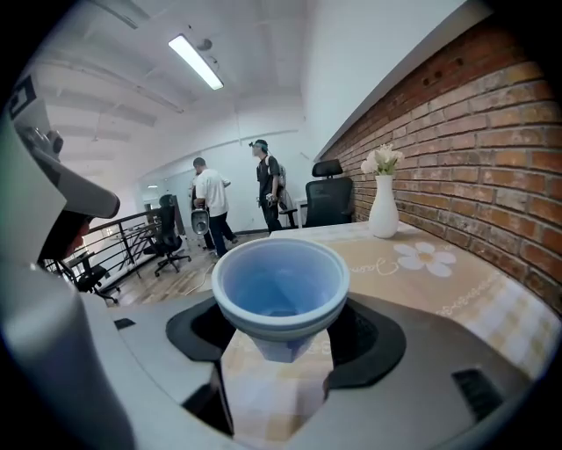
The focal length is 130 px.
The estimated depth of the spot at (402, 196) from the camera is 59.1 centimetres.
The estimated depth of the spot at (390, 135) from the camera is 57.6 centimetres.
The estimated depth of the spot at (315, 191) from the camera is 142.0 centimetres.
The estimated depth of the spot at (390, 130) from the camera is 55.9 centimetres.
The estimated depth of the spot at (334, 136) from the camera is 119.6 centimetres.
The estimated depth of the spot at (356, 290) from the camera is 21.0 centimetres.
